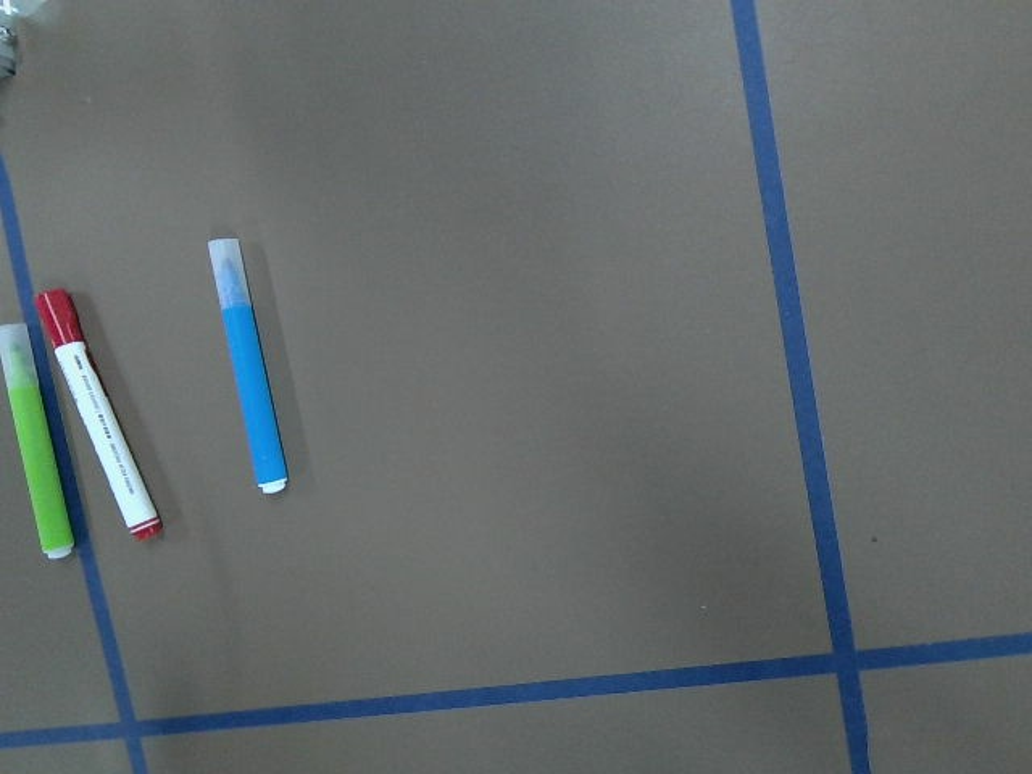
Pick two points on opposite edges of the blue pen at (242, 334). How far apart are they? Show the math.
True size ≈ 13.3 cm
Opposite edges: (223, 239), (274, 492)
Size in the image = √((274 - 223)² + (492 - 239)²) = 258 px
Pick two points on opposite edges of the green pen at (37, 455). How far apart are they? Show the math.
True size ≈ 13.3 cm
Opposite edges: (9, 325), (60, 557)
Size in the image = √((60 - 9)² + (557 - 325)²) = 238 px
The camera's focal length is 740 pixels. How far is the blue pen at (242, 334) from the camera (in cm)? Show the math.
Distance = focal length · true size / size in the image = 740 · 13.3 / 258 = 38.1 cm
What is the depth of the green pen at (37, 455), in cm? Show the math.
Distance = focal length · true size / size in the image = 740 · 13.3 / 238 = 41.4 cm
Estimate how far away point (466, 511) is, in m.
0.381
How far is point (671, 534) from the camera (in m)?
0.362
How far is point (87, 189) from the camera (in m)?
0.404
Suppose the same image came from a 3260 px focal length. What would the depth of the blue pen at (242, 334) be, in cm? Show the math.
Distance = focal length · true size / size in the image = 3260 · 13.3 / 258 = 168.1 cm
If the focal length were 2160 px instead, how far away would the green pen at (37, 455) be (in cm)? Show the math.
Distance = focal length · true size / size in the image = 2160 · 13.3 / 238 = 120.7 cm
